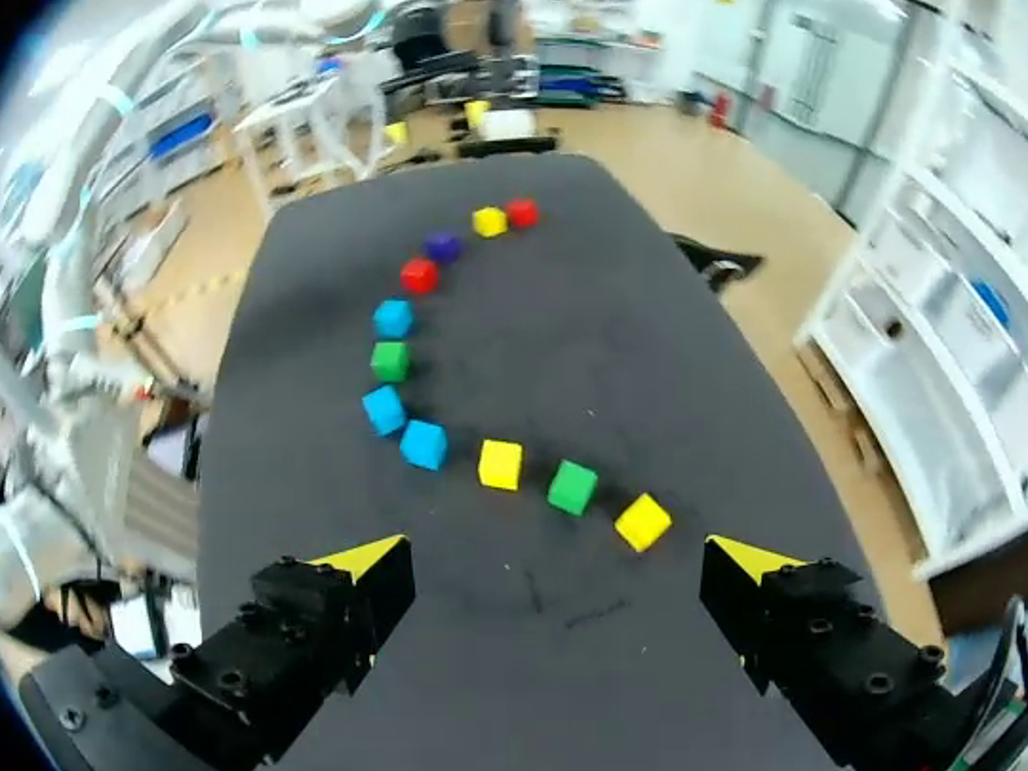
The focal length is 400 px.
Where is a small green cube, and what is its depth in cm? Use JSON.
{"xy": [573, 482], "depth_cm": 32.7}
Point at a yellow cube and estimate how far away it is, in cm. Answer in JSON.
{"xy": [642, 524], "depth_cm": 31.4}
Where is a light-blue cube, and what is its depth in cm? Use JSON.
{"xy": [421, 444], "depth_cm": 32.9}
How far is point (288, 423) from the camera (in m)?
0.351
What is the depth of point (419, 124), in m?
2.780
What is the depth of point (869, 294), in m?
1.268
